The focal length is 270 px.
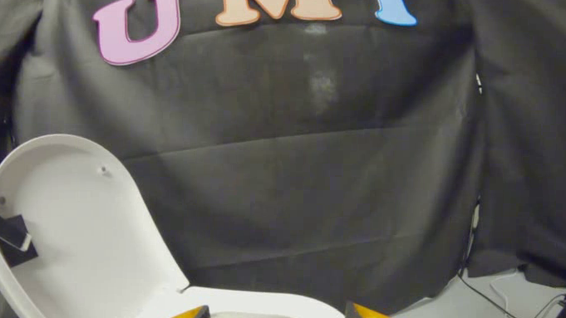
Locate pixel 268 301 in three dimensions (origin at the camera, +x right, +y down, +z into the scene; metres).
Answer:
(-0.028, 0.295, 0.429)

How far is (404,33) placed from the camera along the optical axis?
2.529 feet

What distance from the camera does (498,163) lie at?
83.2cm

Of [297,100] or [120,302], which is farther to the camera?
[297,100]

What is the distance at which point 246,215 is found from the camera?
29.24 inches

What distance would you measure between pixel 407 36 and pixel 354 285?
3.236 ft

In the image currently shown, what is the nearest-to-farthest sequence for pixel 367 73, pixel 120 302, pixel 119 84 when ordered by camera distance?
pixel 120 302 → pixel 119 84 → pixel 367 73

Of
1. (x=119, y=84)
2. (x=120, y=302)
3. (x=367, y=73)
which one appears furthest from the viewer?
(x=367, y=73)

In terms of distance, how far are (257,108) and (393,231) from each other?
1.962 feet

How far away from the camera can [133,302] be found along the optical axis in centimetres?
39.4

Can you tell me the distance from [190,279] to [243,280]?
16.7cm

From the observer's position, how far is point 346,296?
77.9 centimetres

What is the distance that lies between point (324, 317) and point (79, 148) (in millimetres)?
549

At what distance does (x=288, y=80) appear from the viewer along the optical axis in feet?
2.415

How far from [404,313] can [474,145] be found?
75.3 centimetres

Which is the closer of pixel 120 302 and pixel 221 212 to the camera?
pixel 120 302

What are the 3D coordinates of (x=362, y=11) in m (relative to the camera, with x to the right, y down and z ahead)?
(0.252, -0.572, 0.742)

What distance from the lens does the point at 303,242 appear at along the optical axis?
767 millimetres

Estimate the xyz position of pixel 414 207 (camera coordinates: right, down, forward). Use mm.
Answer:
(427, 166, 798)

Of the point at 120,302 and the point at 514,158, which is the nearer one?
the point at 120,302

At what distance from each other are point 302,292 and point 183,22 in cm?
102.8

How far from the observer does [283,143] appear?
0.753m

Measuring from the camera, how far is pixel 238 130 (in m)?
0.733
